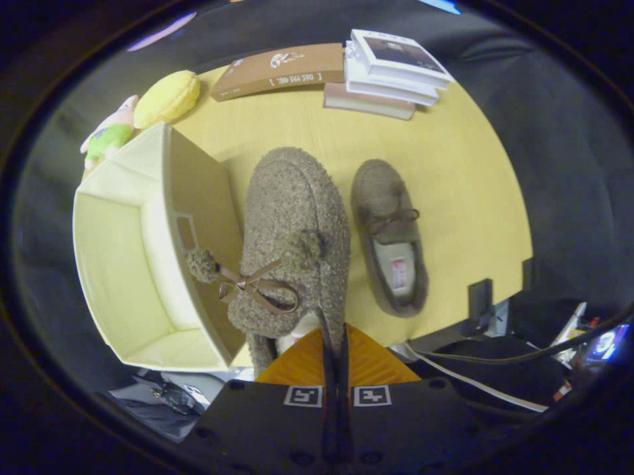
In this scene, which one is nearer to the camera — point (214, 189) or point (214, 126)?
point (214, 189)

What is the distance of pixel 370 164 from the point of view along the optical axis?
0.268 m

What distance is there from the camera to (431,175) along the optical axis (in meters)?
0.320

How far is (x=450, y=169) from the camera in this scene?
32.0cm

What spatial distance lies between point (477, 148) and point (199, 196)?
1.643 feet

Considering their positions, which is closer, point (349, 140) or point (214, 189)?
point (214, 189)

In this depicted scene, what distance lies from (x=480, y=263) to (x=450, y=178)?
185 millimetres

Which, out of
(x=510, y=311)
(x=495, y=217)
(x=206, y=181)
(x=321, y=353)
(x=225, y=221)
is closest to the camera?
(x=321, y=353)

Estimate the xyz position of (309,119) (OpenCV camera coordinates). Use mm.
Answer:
(-20, -245, 337)

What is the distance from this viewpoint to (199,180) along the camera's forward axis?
212 millimetres

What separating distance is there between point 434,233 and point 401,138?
0.202 metres

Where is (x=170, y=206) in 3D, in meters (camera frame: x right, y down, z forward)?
(-0.120, -0.030, 0.145)

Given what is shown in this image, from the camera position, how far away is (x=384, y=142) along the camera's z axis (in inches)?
12.93

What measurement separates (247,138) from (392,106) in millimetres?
266

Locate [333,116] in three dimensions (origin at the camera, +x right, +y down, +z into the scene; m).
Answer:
(0.023, -0.254, 0.337)

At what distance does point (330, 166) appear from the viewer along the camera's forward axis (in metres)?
0.326

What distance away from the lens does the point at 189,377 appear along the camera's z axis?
1.787 ft

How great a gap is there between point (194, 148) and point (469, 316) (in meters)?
0.517

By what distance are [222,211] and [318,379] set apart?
0.837ft

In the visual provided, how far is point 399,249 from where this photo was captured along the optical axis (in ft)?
0.867

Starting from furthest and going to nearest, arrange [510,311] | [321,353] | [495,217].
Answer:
[510,311] → [495,217] → [321,353]

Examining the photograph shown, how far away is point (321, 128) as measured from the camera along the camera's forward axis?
33.4 centimetres
